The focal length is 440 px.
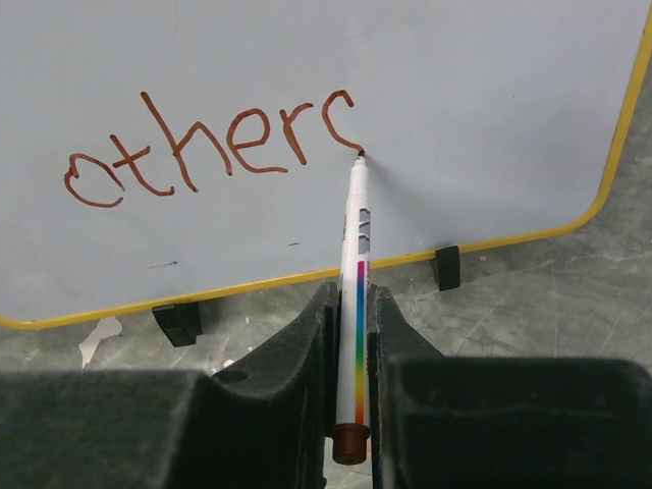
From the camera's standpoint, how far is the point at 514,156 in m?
0.203

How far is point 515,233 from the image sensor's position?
0.240m

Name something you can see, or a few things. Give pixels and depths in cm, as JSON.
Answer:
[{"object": "white marker", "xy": [356, 254], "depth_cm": 15.5}]

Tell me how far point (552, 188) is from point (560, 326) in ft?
0.320

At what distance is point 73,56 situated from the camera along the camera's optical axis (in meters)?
0.172

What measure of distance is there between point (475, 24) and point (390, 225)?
10.1cm

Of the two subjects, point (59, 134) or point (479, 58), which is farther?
point (59, 134)

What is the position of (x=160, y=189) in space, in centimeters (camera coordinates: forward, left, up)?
(21.3, 7.6, 2.5)

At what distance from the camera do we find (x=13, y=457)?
1.31 inches

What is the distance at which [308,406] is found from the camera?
3.13 inches

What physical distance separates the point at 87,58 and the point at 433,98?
0.133m

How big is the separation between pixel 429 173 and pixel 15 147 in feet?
0.586

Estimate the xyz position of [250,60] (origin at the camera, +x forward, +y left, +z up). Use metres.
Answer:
(0.169, 0.028, 0.069)

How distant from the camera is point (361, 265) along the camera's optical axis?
151mm

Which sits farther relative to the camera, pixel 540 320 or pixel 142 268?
pixel 540 320

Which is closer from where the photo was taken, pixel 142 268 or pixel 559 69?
pixel 559 69

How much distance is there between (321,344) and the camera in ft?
0.324

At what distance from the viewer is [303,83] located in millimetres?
174
